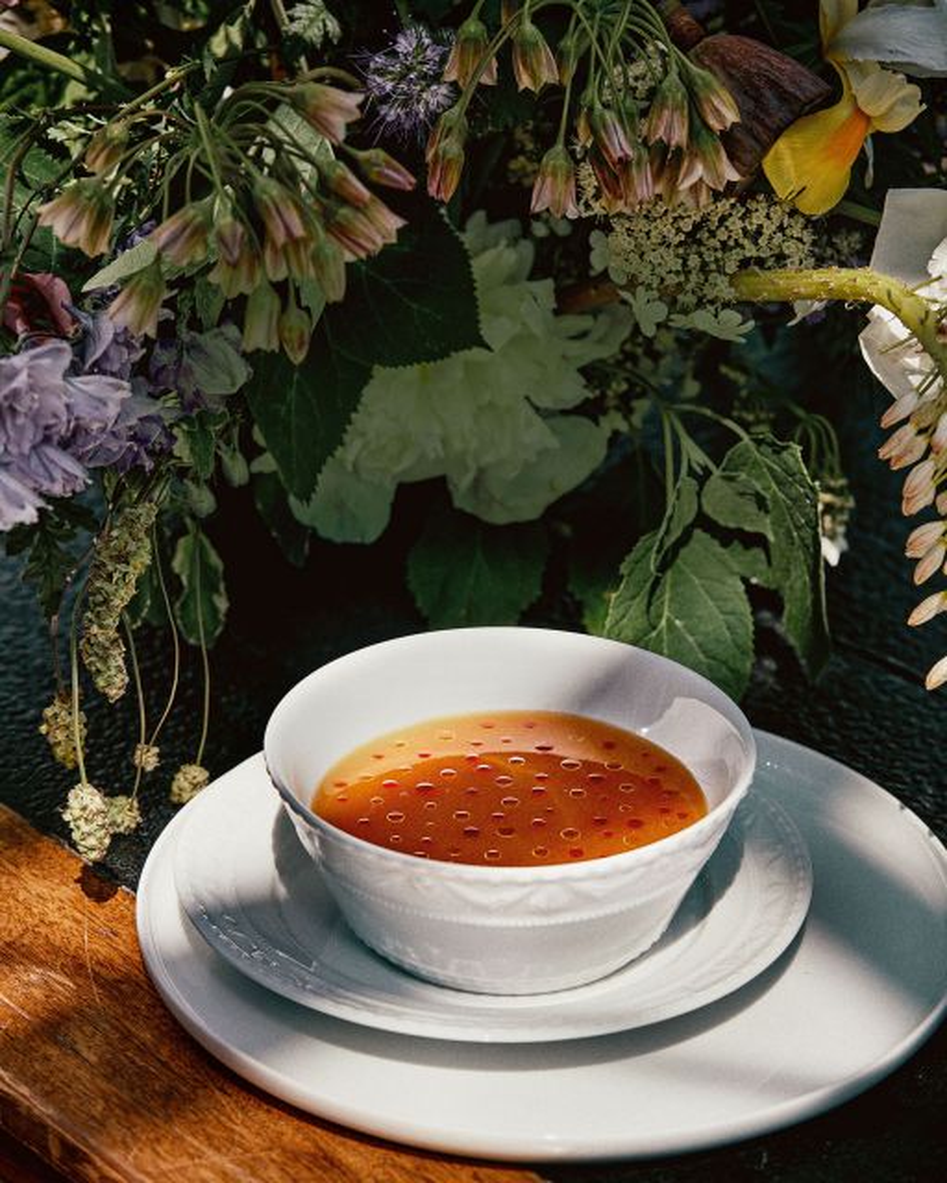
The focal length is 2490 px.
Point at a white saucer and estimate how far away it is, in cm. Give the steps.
Position in the image: (380, 995)
Edges: (185, 906), (785, 945)
Size in pixels = sqrt((785 - 185)**2 + (945 - 906)**2) = 601 px
True size ~ 16.5 cm
Depth = focal length * true size / size in pixels = 2490 * 16.5 / 601 = 68.4 cm
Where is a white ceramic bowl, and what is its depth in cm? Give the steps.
Position in the image: (509, 899)
Edges: (276, 784), (731, 814)
Size in pixels = sqrt((731 - 276)**2 + (814 - 784)**2) = 456 px
True size ~ 12.2 cm
Depth = focal length * true size / size in pixels = 2490 * 12.2 / 456 = 66.6 cm
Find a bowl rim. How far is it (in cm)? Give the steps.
Position in the image: (518, 869)
Edges: (267, 769), (751, 773)
Size in pixels = sqrt((751 - 267)**2 + (773 - 769)**2) = 484 px
True size ~ 12.4 cm
Depth = focal length * true size / size in pixels = 2490 * 12.4 / 484 = 63.8 cm
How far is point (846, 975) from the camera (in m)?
0.68
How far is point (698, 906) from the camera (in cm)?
70.4
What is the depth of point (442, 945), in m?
0.65
